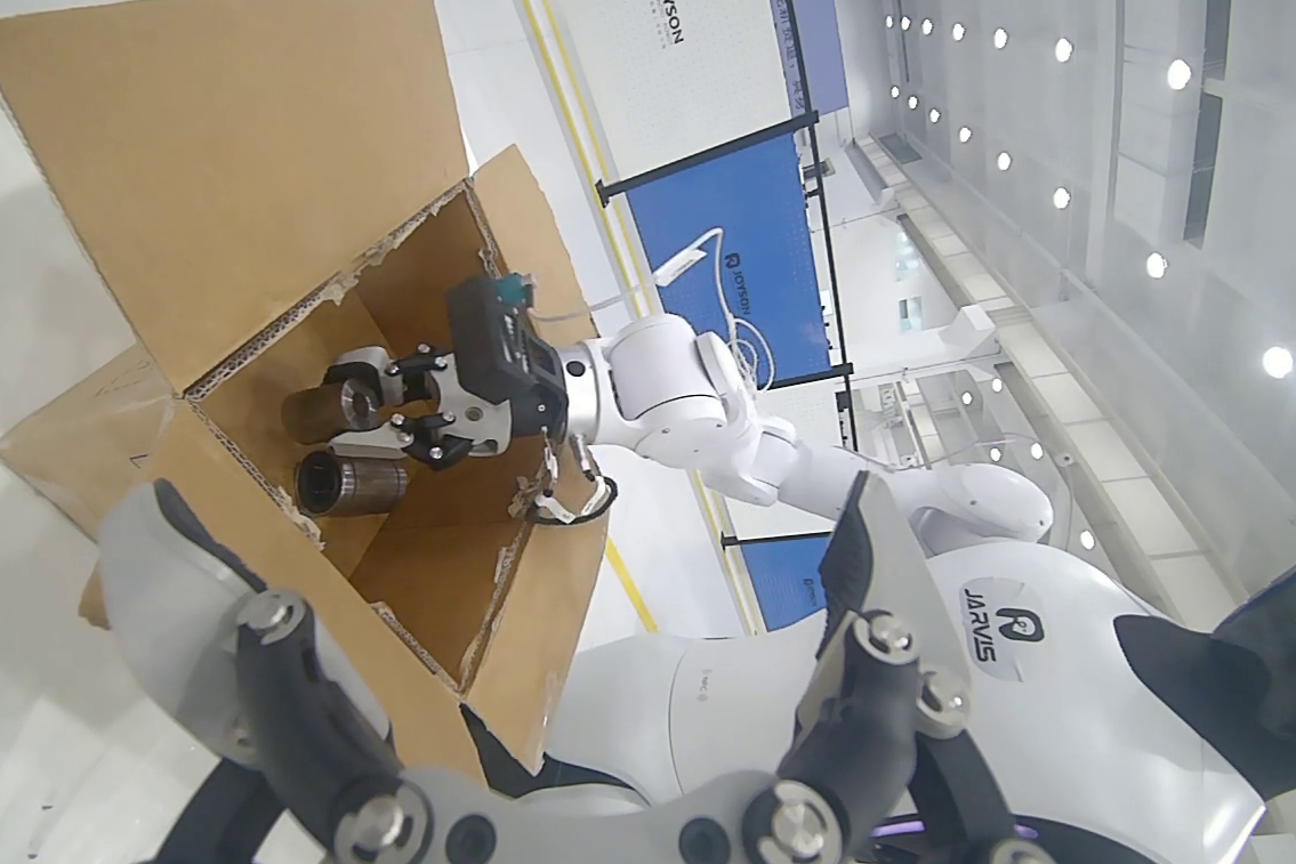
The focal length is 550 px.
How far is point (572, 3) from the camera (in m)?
2.511
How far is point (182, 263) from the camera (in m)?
0.190
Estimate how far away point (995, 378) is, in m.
5.874
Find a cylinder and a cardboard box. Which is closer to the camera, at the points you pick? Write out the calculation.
Cylinder: pixel (331, 484), depth ≈ 40.6 cm
Cardboard box: pixel (255, 166), depth ≈ 21.6 cm
Depths: 21.6 < 40.6
Answer: cardboard box
